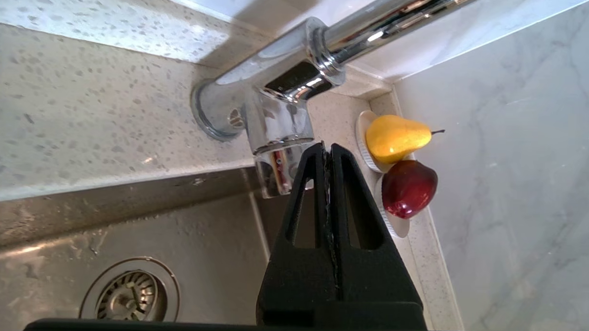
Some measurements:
Seen from the camera, the faucet at (279, 95) lies at a depth of 8.2 inches.
From the lens, point (253, 91) is about 8.3 inches away.
Point (149, 45) lies at a distance from the faucet at (279, 95) of about 3.8 inches.
